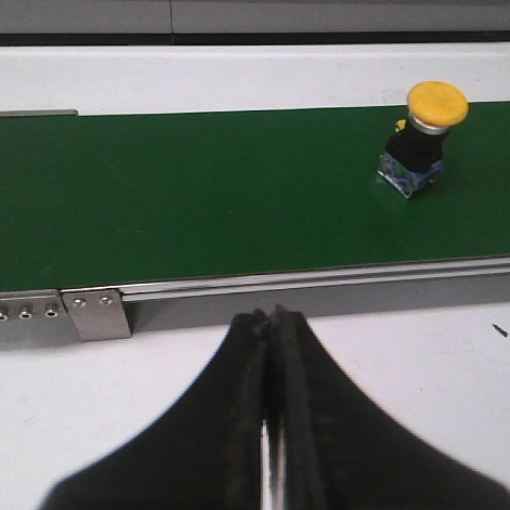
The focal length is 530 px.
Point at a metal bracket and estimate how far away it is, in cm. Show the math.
Location: (96, 310)
Edge pixels: (70, 317), (124, 312)
Span in pixels = √((124 − 70)² + (317 − 312)²) = 54 px
Real span ≈ 3.3 cm
Distance from the camera = focal length × real span ÷ span in pixels = 530 × 3.3 ÷ 54 = 32.4 cm
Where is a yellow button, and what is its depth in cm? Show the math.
Location: (437, 104)
Edge pixels: (408, 104), (467, 104)
Span in pixels = 467 − 408 = 59 px
Real span ≈ 3.6 cm
Distance from the camera = focal length × real span ÷ span in pixels = 530 × 3.6 ÷ 59 = 32.3 cm
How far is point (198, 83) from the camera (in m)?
0.534
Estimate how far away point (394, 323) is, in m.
0.400
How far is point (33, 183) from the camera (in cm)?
36.1
